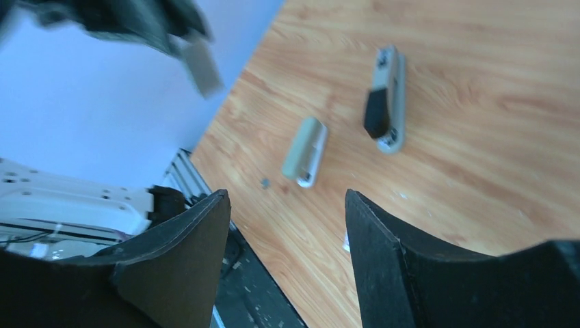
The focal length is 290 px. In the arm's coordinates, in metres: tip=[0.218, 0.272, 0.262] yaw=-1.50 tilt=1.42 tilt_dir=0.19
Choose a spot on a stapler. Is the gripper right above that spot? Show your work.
Stapler: pixel (385, 102)
Spot straight below the gripper: (428, 262)
Gap right in the image ≈ 0.007 m (measured parallel to the ground, though from here the point appears left of the landing spot)
Gap up in the image ≈ 0.181 m
Image right, in the arm's axes = (cos(yaw), sin(yaw)) = (cos(-1.50), sin(-1.50)) = (0.071, -0.997)
Image up, in the arm's axes = (-sin(yaw), cos(yaw)) = (0.997, 0.071)
Move = gap right × image right + gap up × image up = 0.007 × (0.071, -0.997) + 0.181 × (0.997, 0.071) = (0.181, 0.006) m
Goal = tip + move = (0.218, 0.272) + (0.181, 0.006) = (0.399, 0.278) m
Length of the move = √(0.181² + 0.006²) = 0.181 m
Lined up (within 0.02 m)? 0.181 ≥ 0.02, so no
